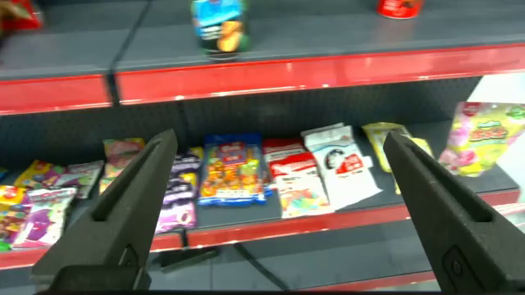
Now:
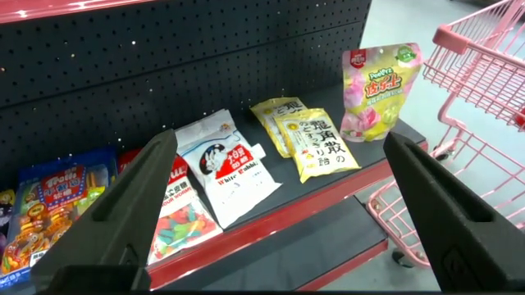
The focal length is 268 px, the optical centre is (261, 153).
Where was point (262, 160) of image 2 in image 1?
[369, 169]
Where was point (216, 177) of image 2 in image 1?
[336, 173]
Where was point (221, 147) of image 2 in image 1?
[341, 152]
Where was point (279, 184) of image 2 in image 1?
[380, 190]
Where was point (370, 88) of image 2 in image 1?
[475, 133]
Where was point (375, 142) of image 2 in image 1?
[467, 178]
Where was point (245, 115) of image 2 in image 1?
[356, 130]
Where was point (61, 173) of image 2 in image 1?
[230, 144]
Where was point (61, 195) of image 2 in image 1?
[231, 158]
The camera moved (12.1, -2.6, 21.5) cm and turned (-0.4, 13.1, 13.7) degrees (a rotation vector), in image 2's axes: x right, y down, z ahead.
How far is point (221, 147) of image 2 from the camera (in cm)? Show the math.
Match in image 1: (341, 152)
Lens distortion: small
Corrected for the turn = (341, 152) rotated by (0.4, -13.1, -13.7) degrees = (275, 139)
Parallax in x = 275 - 221 = 54 px
Pixels from centre = 275 - 261 = 14 px
Depth = (focal length · move right - pixels from centre · move ahead) / parallax = (268 · 12.1 - 14 · 21.5) / 54 = (3242.8 - 301) / 54 = 2941.8 / 54 = 54.5 cm
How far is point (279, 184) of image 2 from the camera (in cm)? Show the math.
Match in image 1: (380, 190)
Lens distortion: small
Corrected for the turn = (380, 190) rotated by (0.4, -13.1, -13.7) degrees = (317, 165)
Parallax in x = 317 - 279 = 38 px
Pixels from centre = 317 - 261 = 56 px
Depth = (focal length · move right - pixels from centre · move ahead) / parallax = (268 · 12.1 - 56 · 21.5) / 38 = (3242.8 - 1204) / 38 = 2038.8 / 38 = 53.7 cm
